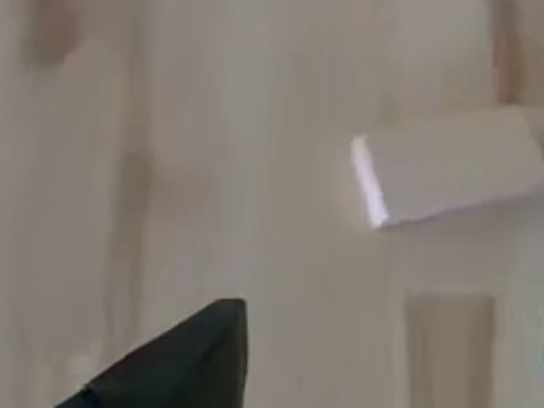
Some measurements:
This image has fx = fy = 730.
In reality, the pale wooden block at pixel 460,161 is 3.2 centimetres wide.
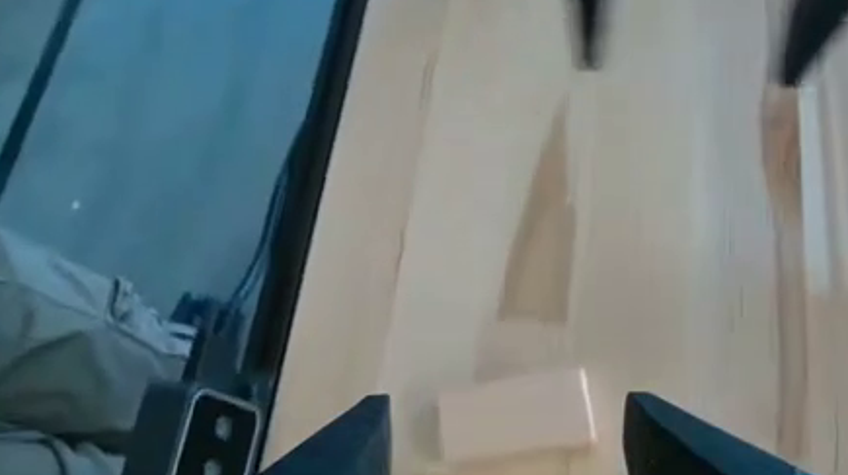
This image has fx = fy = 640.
In reality, the pale wood block at pixel 523,415 is 3.0 centimetres wide.
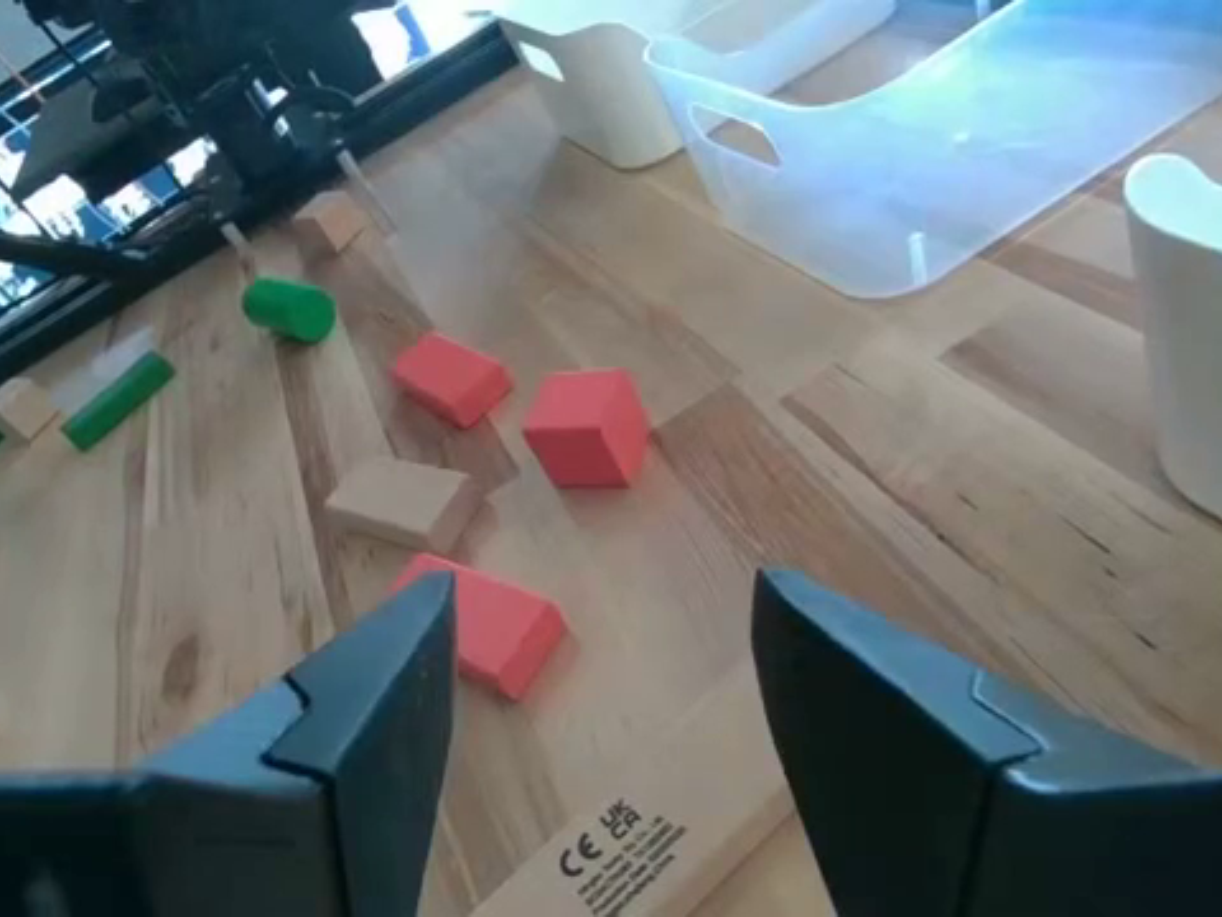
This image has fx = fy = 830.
In reality, the red cube at pixel 454,380 is 3.2 centimetres wide.
